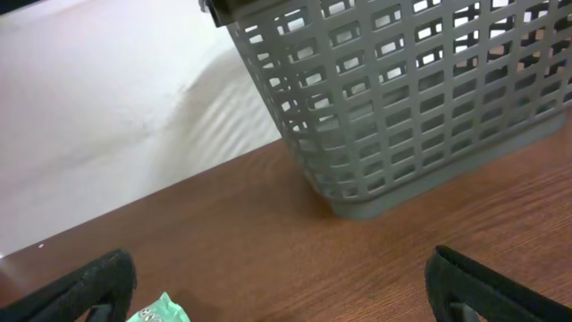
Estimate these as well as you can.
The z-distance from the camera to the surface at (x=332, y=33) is 8.8 inches.
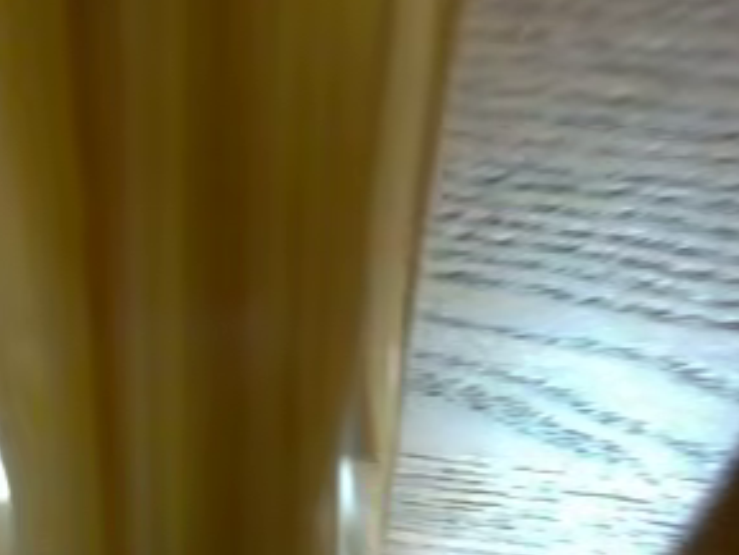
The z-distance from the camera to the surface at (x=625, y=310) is 4.4 inches.
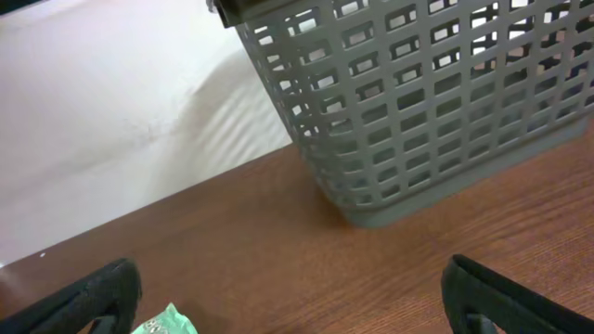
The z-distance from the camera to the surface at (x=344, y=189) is 12.2 inches.
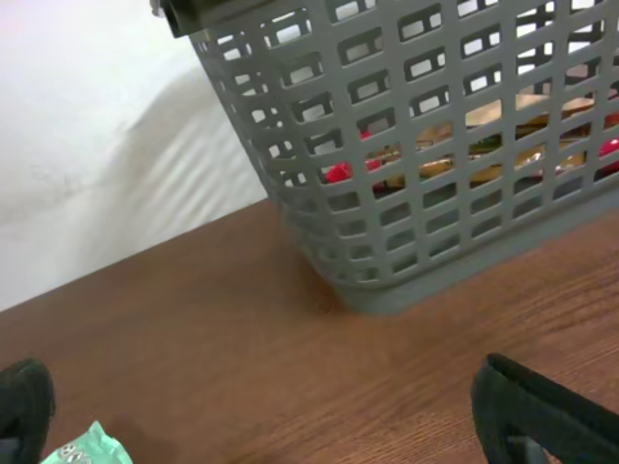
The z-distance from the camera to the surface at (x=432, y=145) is 11.1 inches.
